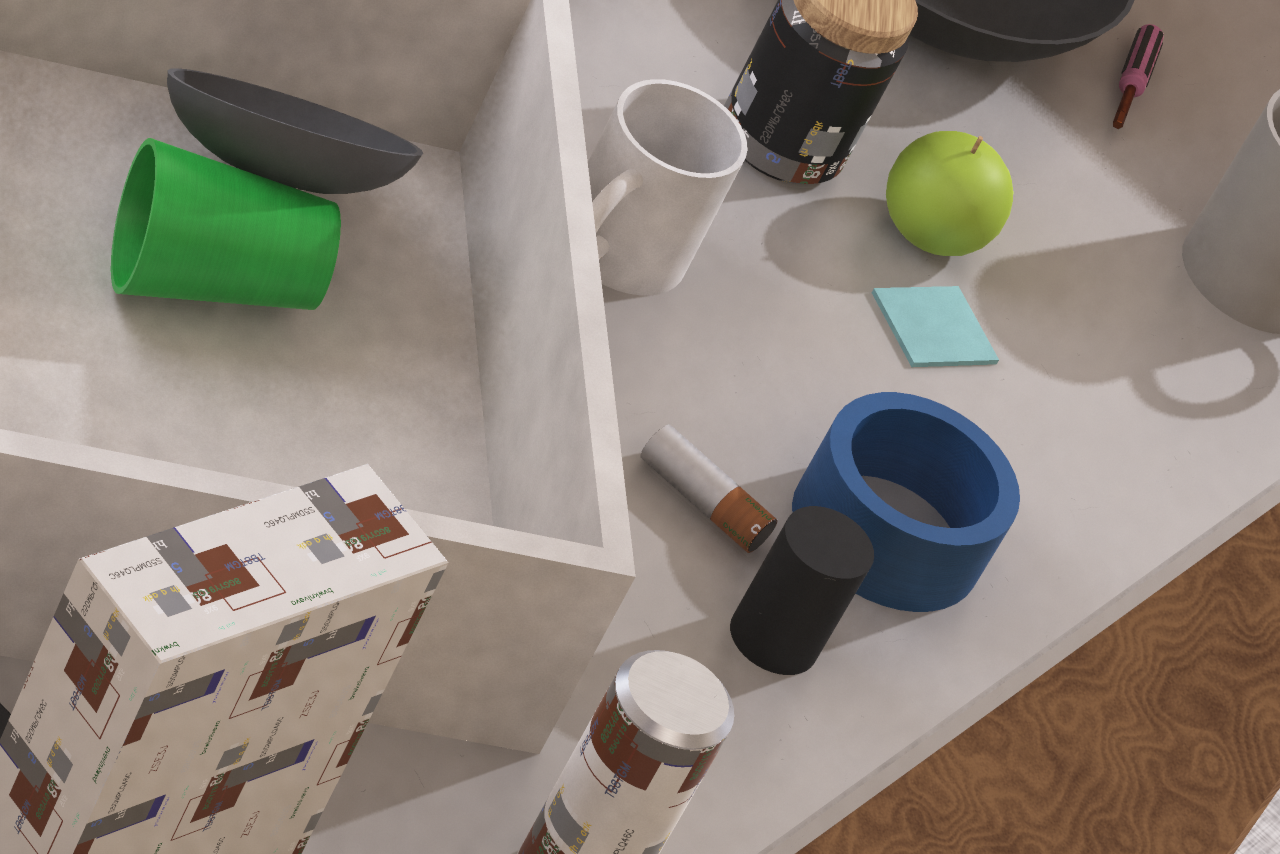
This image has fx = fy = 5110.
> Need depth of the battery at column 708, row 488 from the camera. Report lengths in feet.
7.9
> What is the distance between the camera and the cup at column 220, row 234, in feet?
7.6
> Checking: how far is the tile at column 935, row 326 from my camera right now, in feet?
8.4
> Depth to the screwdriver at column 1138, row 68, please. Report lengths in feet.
9.1
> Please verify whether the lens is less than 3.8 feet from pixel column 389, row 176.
no
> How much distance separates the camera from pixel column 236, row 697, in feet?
6.5
